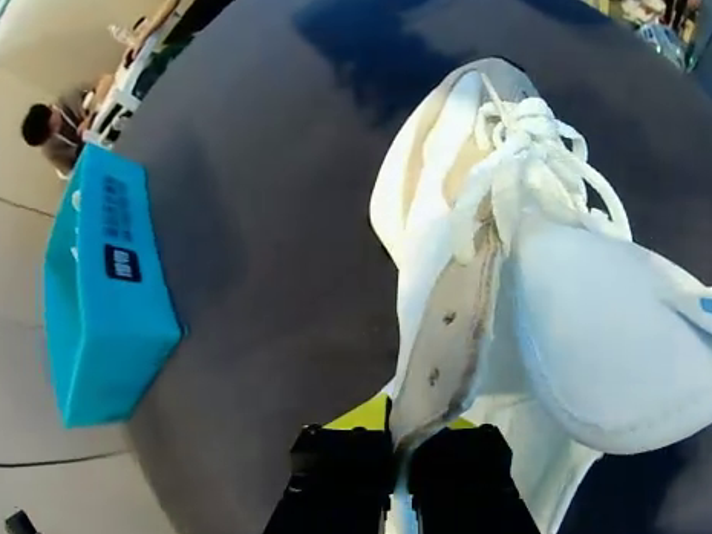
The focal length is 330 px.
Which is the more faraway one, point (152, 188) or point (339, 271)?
Point (152, 188).
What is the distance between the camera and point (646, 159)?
17.4 centimeters.
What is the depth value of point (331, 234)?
28.8 centimeters.
